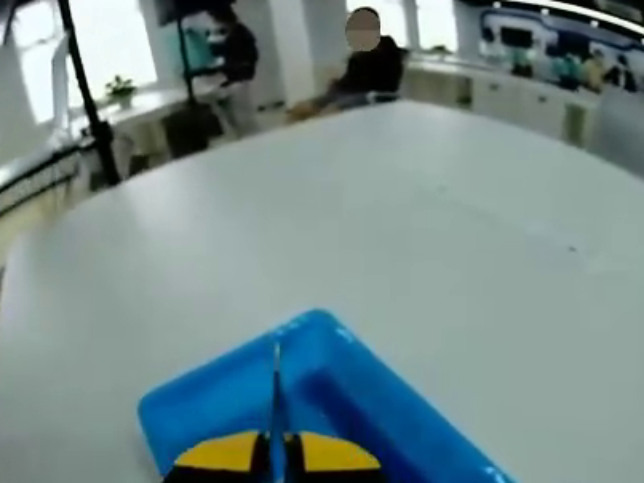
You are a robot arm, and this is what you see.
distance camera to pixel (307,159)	58.5 cm
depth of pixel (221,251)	35.6 cm
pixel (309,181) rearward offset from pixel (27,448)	35.5 cm
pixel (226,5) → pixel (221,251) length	162.2 cm
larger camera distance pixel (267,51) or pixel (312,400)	pixel (267,51)
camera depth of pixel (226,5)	136.8 cm
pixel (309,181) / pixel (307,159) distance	10.2 cm
